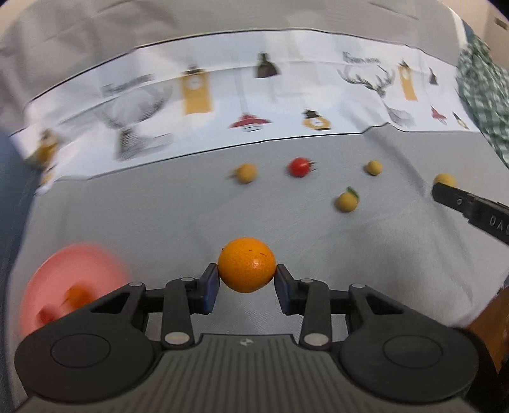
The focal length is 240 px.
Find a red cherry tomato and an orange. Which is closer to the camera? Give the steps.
Red cherry tomato: pixel (299, 166), depth ≈ 35.5 cm
Orange: pixel (246, 263), depth ≈ 13.6 cm
Compare the depths: 13.6 < 35.5
Closer to the camera: orange
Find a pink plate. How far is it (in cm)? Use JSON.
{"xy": [83, 264], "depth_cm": 25.9}
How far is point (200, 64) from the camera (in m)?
0.44
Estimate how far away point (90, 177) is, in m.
0.38
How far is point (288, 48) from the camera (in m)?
0.46
